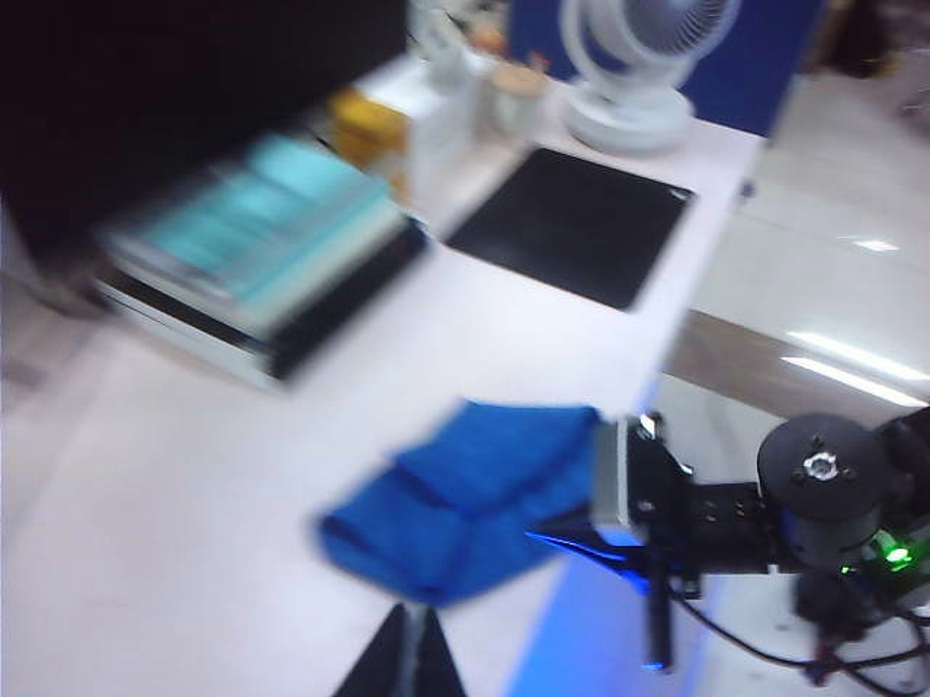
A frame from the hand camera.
To widen the gap between the fan and the rag, which way in the picture should the fan be slid, left or right? Right.
If every pixel's y were replaced by height minus y, which side would the fan land on, right or left? Right.
In a depth map where nearer surfaces are rendered brighter, which of the rag or the fan would appear brighter? The rag.
